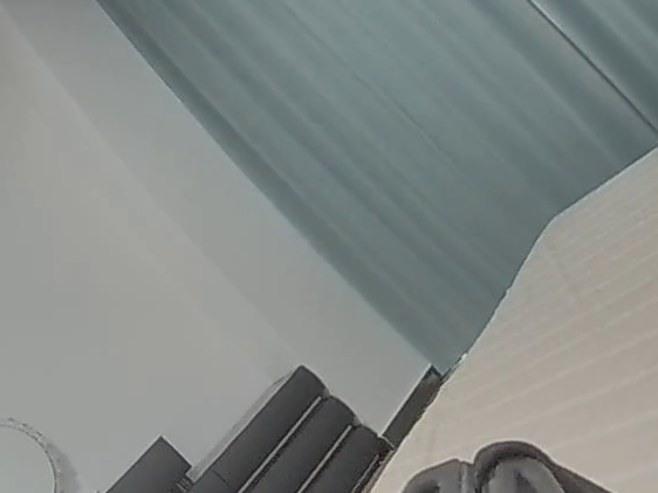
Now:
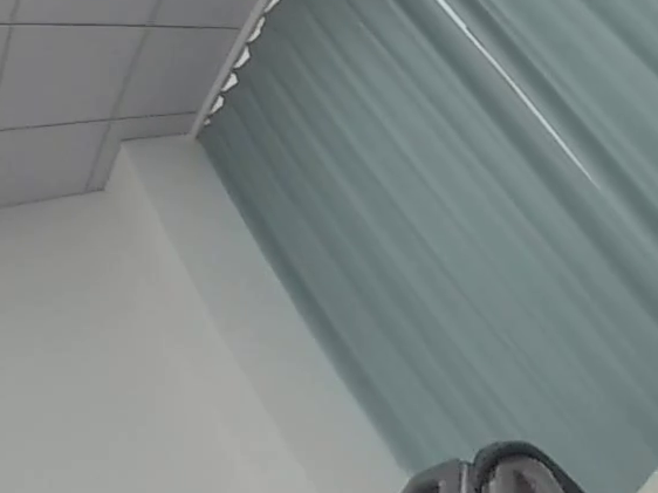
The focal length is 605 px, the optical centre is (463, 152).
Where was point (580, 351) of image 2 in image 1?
[468, 110]
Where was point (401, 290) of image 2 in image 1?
[284, 74]
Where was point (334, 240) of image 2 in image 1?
[212, 35]
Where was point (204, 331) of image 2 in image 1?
[100, 155]
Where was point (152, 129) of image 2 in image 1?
out of view
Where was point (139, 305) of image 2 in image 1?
[35, 143]
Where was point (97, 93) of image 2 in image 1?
out of view
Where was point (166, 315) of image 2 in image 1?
[64, 147]
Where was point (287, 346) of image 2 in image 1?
[186, 153]
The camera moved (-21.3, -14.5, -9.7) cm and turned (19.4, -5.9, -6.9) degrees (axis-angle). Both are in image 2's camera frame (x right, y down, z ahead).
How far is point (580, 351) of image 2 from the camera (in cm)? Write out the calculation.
Same point in image 1: (468, 110)
Lens distortion: too large to triangulate
Estimated depth ≈ 208.0 cm
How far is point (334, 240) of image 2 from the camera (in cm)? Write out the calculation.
Same point in image 1: (212, 35)
Lens distortion: too large to triangulate
Estimated depth ≈ 270.5 cm
